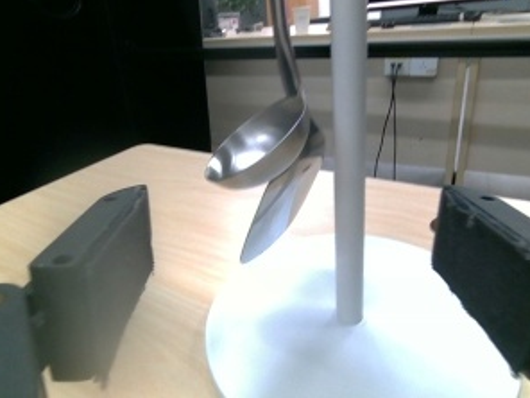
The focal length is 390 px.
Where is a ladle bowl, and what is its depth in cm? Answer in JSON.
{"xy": [271, 124], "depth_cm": 22.8}
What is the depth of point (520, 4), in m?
1.42
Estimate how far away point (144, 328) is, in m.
0.30
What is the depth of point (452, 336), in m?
0.25
